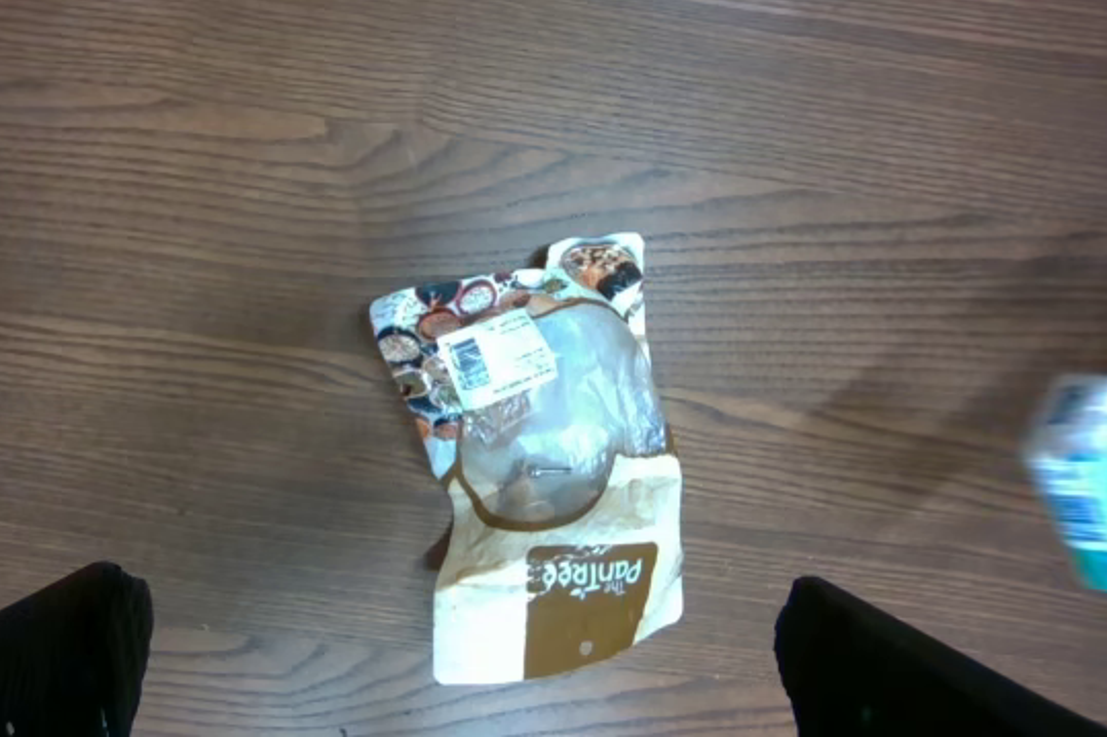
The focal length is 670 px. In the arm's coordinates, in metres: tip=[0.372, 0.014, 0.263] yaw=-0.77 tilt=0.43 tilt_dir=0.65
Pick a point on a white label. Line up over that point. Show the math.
White label: at (500, 358)
Going straight down, the gripper lands at: (426, 421)
Offset right in the image ≈ 0.035 m
Offset up in the image ≈ 0.031 m
Image right, in the arm's axes = (cos(yaw), sin(yaw)) = (cos(-0.77), sin(-0.77)) = (0.718, -0.696)
Image up, in the arm's axes = (-sin(yaw), cos(yaw)) = (0.696, 0.718)
Move = offset right × image right + offset up × image up = 0.035 × (0.718, -0.696) + 0.031 × (0.696, 0.718) = (0.047, -0.002) m
Target = tip + move = (0.372, 0.014) + (0.047, -0.002) = (0.419, 0.012) m
Distance to move = √(0.047² + (-0.002)²) = 0.047 m
Lined up already (within 0.02 m)? 0.047 ≥ 0.02, so no
